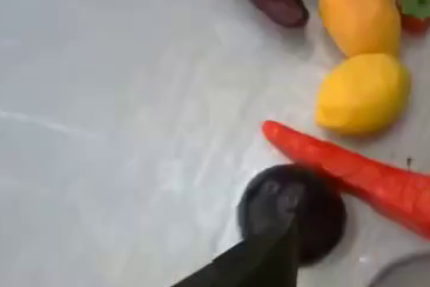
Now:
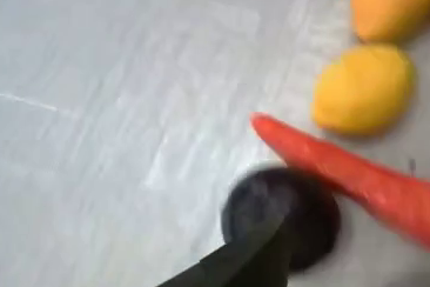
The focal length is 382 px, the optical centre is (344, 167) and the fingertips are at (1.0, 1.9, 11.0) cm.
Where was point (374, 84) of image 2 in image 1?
[371, 89]
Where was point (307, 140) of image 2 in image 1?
[311, 142]
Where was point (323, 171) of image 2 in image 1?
[328, 169]
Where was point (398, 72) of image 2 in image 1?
[392, 77]
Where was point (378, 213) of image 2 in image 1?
[380, 206]
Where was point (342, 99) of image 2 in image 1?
[343, 104]
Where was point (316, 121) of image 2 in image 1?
[319, 125]
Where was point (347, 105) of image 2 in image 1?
[347, 109]
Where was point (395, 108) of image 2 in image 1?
[392, 110]
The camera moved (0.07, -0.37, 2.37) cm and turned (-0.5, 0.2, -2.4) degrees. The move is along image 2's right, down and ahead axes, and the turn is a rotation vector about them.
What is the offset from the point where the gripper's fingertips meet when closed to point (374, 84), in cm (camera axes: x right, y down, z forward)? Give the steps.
Match in image 1: (371, 89)
Lens distortion: small
With the camera's turn undone = (371, 89) rotated by (0.5, -0.2, 2.4) degrees = (373, 87)
Disparity in y = 87 − 84 = 3 px, too small to triangulate
Depth ≈ 23.1 cm
Right of the camera = (x − centre x) × depth ÷ focal length = (374 − 344) × 23.1 ÷ 382 = 1.8 cm
Down from the camera = (y − centre y) × depth ÷ focal length = (84 − 167) × 23.1 ÷ 382 = -5.0 cm
From the fingertips = (right, down, depth) − fingertips = (1.8, -5.0, 23.1) − (1.0, 1.9, 11.0) = (0.8, -6.9, 12.1) cm
Between the fingers? no
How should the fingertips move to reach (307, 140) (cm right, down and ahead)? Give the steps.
Match in image 1: (311, 142)
Lens distortion: small
With the camera's turn undone = (311, 142) rotated by (0.5, -0.2, 2.4) degrees = (311, 137)
Disparity in x = 311 − 307 = 4 px, too small to triangulate
Depth ≈ 25.2 cm
Right of the camera = (x − centre x) × depth ÷ focal length = (307 − 344) × 25.2 ÷ 382 = -2.4 cm
Down from the camera = (y − centre y) × depth ÷ focal length = (140 − 167) × 25.2 ÷ 382 = -1.8 cm
From the fingertips = (right, down, depth) − fingertips = (-2.4, -1.8, 25.2) − (1.0, 1.9, 11.0) = (-3.4, -3.7, 14.2) cm
Between the fingers? no
